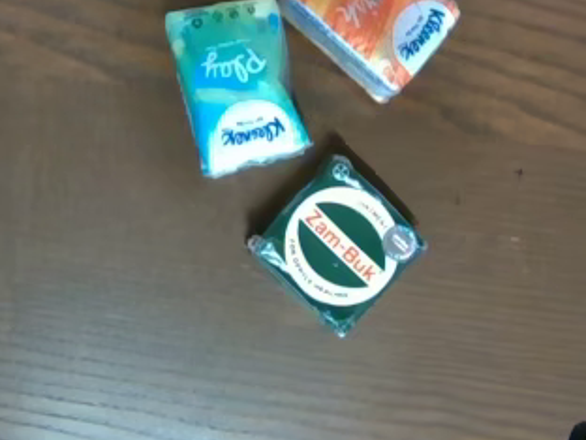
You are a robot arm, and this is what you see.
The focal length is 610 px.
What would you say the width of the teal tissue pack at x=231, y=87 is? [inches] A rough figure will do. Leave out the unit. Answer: 2
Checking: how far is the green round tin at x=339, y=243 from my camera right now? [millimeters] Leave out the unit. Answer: 291
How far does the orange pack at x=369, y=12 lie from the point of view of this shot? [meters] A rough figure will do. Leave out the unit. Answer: 0.28
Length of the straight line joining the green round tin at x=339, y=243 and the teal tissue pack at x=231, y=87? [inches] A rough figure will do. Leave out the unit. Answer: 3
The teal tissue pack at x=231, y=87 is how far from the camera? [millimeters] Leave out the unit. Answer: 274
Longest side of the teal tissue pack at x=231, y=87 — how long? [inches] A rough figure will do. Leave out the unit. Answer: 3
